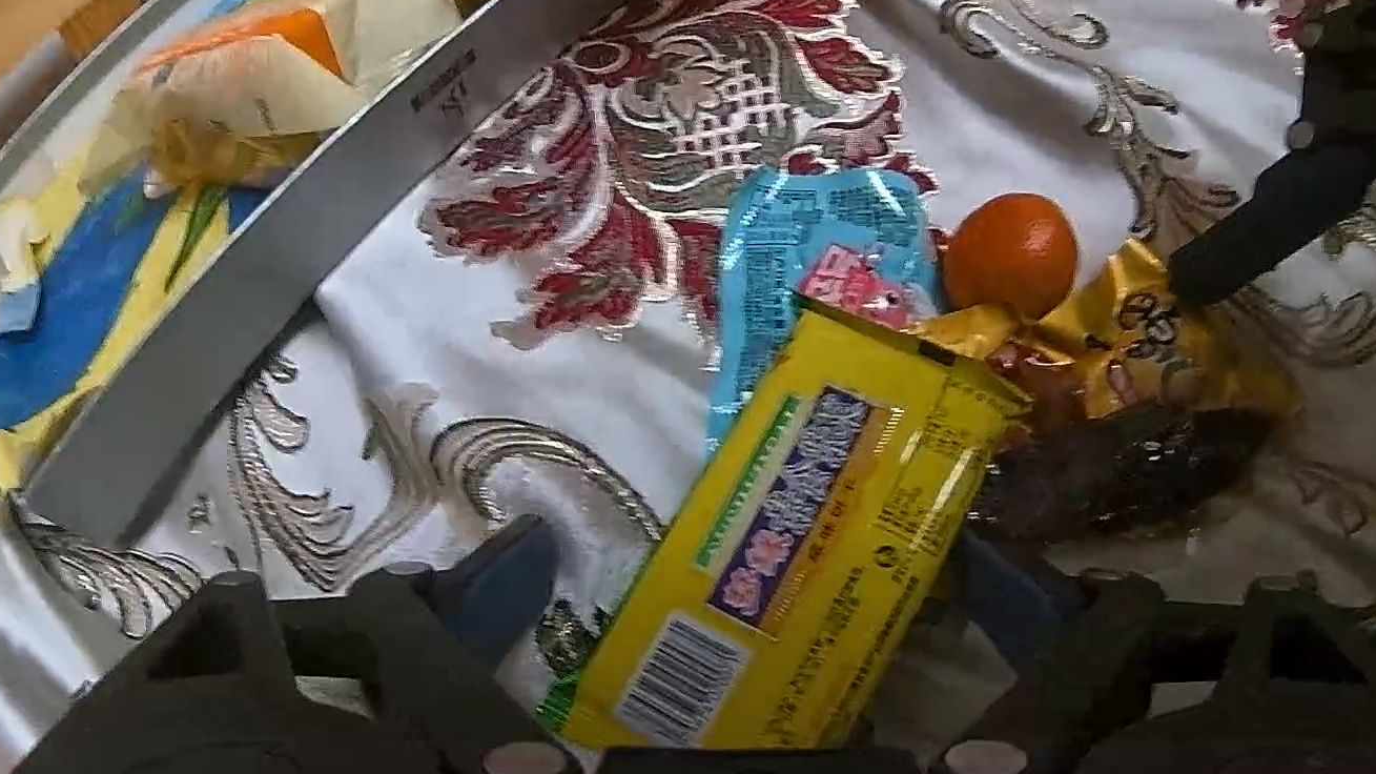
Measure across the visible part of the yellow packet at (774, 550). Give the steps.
True span ≈ 4.9 cm
Opposite edges: (685, 501), (909, 625)
Apparent span = √((909 - 685)² + (625 - 501)²) = 256 px
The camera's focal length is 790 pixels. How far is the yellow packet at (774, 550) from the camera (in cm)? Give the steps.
Distance from the camera = focal length · true span / apparent span = 790 · 4.9 / 256 = 15.1 cm
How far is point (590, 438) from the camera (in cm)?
16.6
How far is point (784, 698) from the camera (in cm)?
13.2
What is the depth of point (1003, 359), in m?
0.17
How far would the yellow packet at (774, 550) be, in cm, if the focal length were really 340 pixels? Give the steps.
Distance from the camera = focal length · true span / apparent span = 340 · 4.9 / 256 = 6.5 cm
